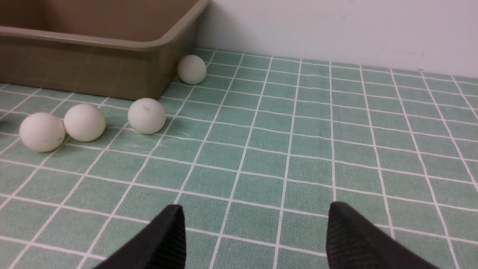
Would you mind estimating how wide the small white plastic ball at 146,112 is in cm?
3.8 cm

From where this photo was taken, how far away is the small white plastic ball at 146,112 in cm?
I'd estimate 35.4 cm.

